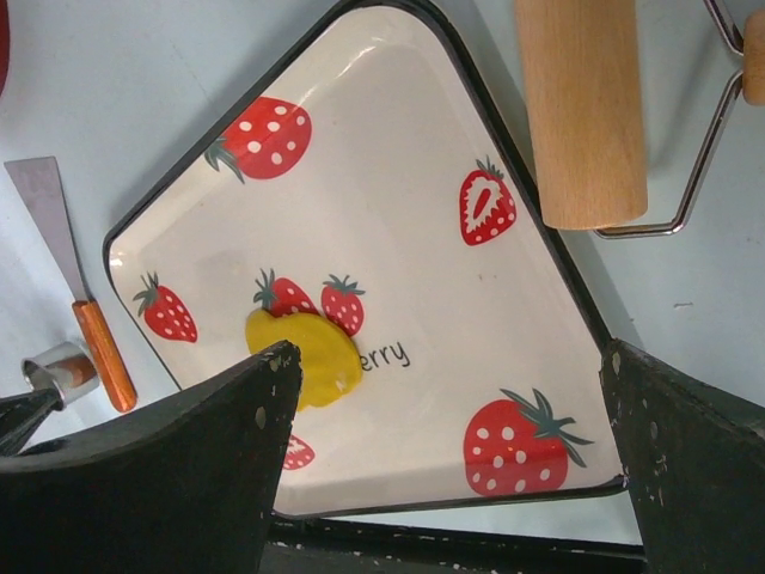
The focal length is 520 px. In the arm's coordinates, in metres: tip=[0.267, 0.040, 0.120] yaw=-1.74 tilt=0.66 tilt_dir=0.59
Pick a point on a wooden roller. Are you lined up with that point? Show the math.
Wooden roller: pixel (579, 108)
Where the gripper would land if it went straight down: (550, 252)
Offset right in the image ≈ 0.014 m
Offset up in the image ≈ 0.062 m
Image right, in the arm's axes = (cos(yaw), sin(yaw)) = (cos(-1.74), sin(-1.74)) = (-0.168, -0.986)
Image up, in the arm's axes = (-sin(yaw), cos(yaw)) = (0.986, -0.168)
Move = offset right × image right + offset up × image up = 0.014 × (-0.168, -0.986) + 0.062 × (0.986, -0.168) = (0.059, -0.024) m
Target = tip + move = (0.267, 0.040) + (0.059, -0.024) = (0.326, 0.016) m
Length of the move = √(0.059² + (-0.024)²) = 0.064 m
Lined up (within 0.02 m)? 0.064 ≥ 0.02, so no
